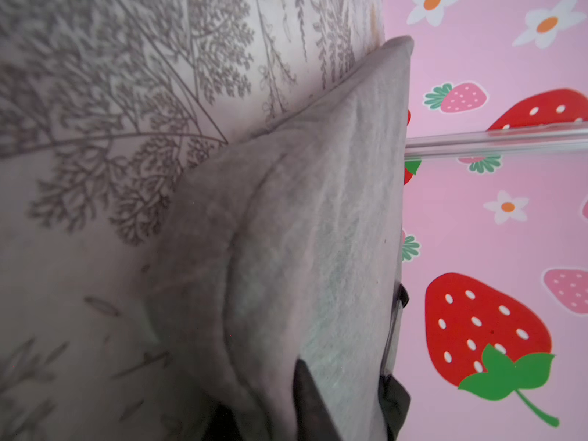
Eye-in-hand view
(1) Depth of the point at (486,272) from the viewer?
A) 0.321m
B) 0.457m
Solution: B)
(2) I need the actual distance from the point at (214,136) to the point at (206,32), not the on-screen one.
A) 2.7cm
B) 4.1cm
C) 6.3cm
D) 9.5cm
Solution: A)
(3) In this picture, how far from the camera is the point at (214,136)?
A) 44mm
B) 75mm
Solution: B)
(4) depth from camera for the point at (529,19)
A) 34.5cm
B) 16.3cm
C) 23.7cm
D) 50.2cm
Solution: A)
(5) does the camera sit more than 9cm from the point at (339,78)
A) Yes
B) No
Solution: A)
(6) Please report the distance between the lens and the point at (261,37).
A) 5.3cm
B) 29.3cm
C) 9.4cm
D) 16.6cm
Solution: C)
